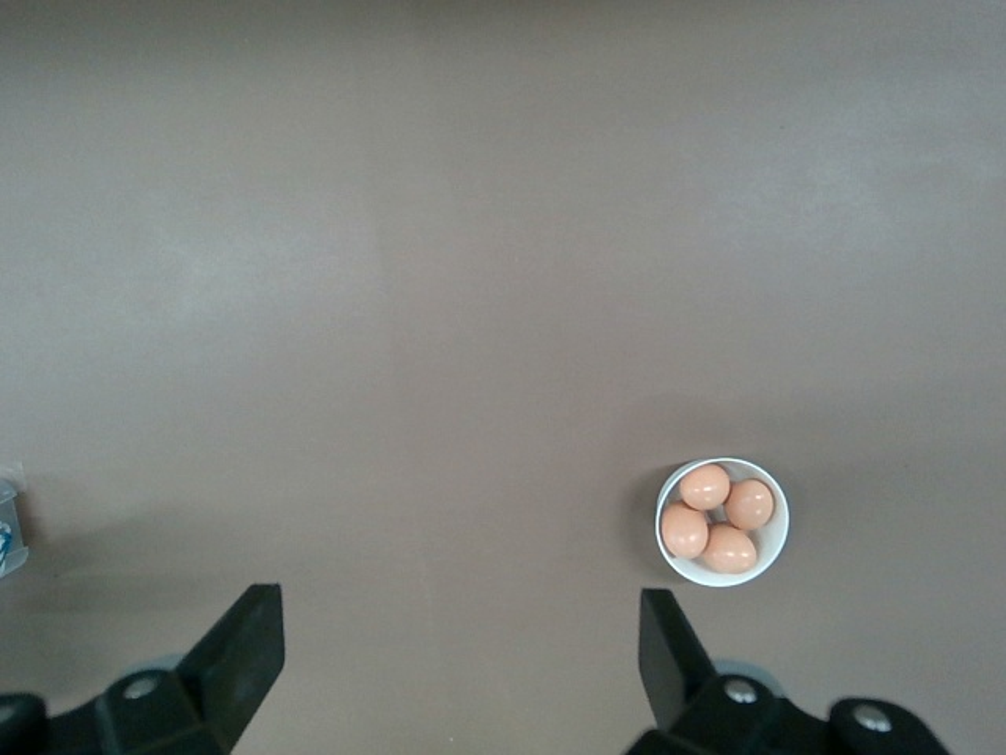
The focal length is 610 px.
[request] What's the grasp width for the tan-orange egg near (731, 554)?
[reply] about 43 millimeters
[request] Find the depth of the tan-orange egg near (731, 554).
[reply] about 526 millimeters
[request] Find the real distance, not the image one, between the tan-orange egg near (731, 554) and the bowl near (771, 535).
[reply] about 45 millimeters
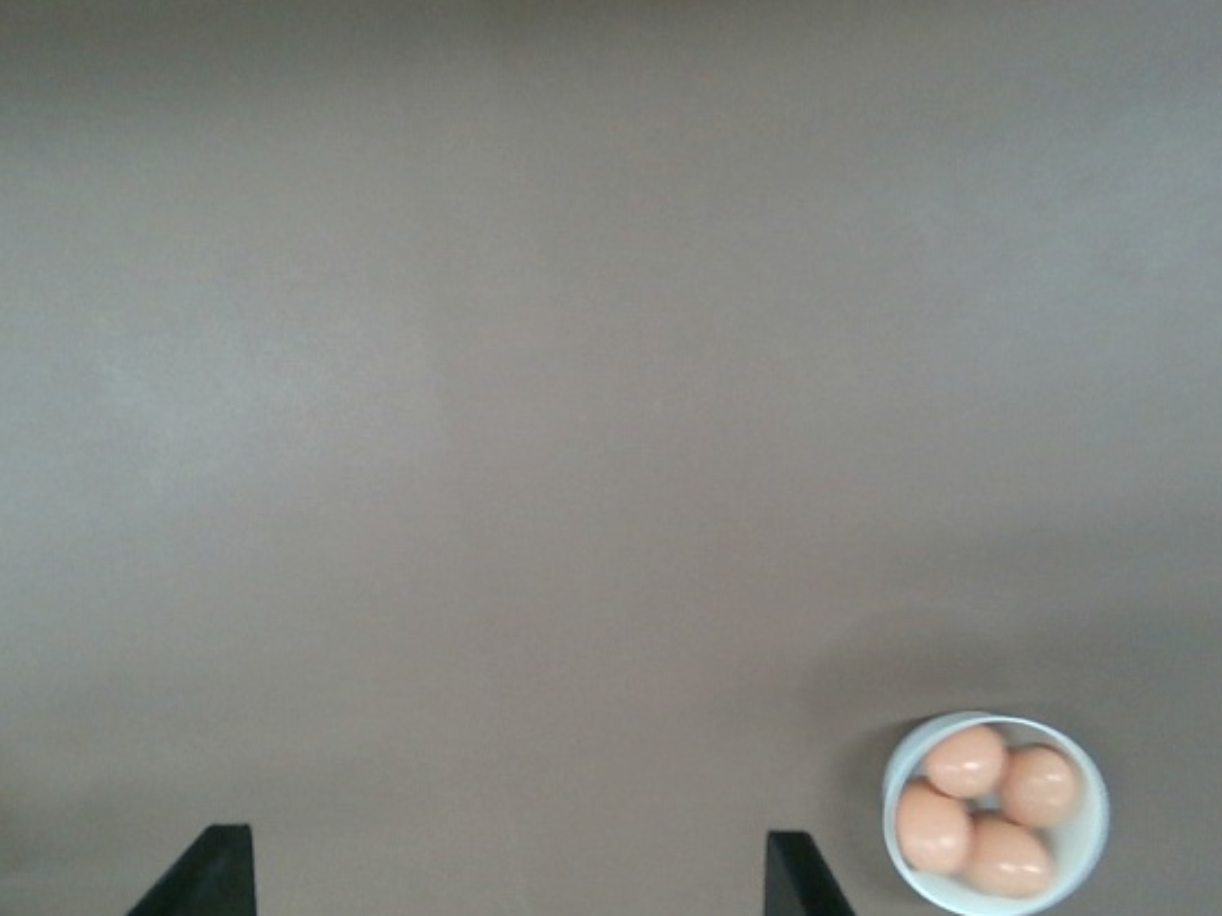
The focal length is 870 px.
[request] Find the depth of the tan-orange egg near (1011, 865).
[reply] about 471 millimeters
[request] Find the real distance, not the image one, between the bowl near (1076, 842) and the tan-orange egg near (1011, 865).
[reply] about 44 millimeters
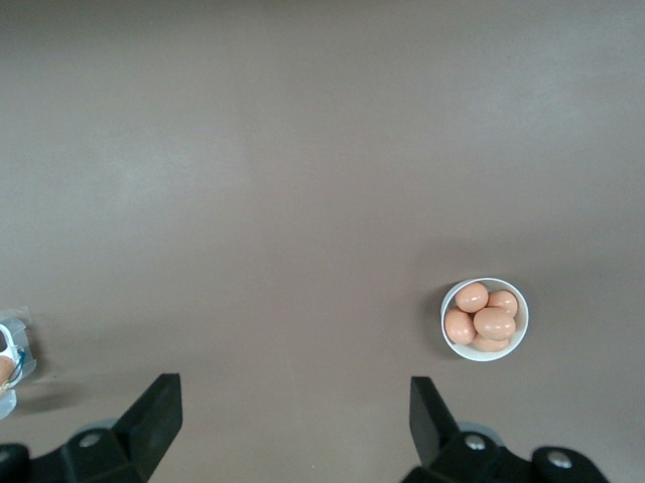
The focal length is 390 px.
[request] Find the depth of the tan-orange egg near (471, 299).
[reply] about 519 millimeters
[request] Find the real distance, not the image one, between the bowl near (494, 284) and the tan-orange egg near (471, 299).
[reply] about 49 millimeters
